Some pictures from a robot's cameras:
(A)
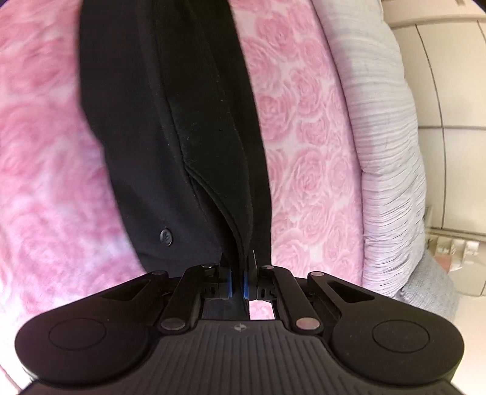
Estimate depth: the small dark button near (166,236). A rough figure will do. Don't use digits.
two hundred seventy-four millimetres
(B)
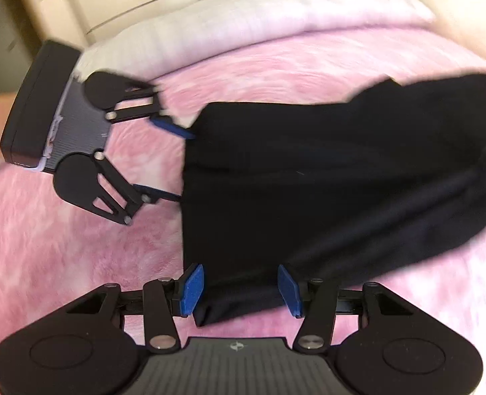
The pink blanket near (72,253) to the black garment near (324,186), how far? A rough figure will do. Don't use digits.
two hundred ninety-seven millimetres
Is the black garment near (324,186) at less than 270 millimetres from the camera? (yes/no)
yes
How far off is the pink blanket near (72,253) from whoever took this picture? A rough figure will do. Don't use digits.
two hundred fifty-five millimetres
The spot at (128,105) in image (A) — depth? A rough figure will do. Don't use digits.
two hundred twenty-four millimetres
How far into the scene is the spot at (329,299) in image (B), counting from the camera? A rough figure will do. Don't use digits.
seventy-four millimetres
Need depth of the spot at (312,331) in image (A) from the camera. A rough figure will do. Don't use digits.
fifty millimetres
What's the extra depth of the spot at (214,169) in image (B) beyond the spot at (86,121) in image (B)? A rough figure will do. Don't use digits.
seventy-six millimetres
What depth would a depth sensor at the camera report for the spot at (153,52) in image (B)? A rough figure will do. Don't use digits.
five hundred eleven millimetres
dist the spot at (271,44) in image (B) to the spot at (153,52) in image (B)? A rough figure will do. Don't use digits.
two hundred ninety-seven millimetres
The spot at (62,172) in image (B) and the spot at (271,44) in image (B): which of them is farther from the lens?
the spot at (271,44) in image (B)
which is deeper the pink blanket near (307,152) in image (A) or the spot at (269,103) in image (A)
the pink blanket near (307,152) in image (A)
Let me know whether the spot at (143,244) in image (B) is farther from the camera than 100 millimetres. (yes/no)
yes
